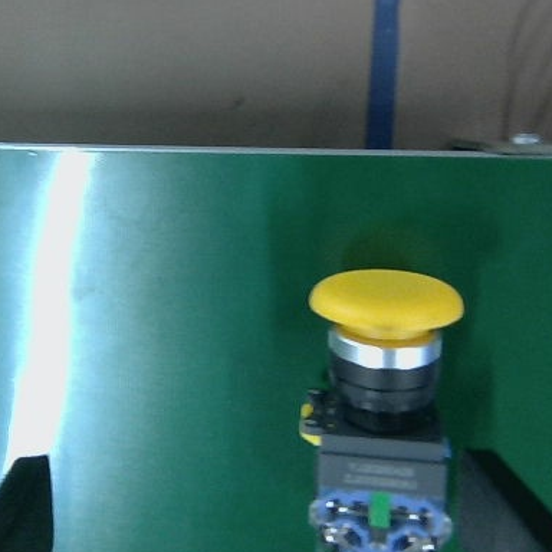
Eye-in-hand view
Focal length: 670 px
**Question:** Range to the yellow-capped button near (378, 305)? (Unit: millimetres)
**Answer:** 177 mm

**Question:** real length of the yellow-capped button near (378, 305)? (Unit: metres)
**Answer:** 0.040 m

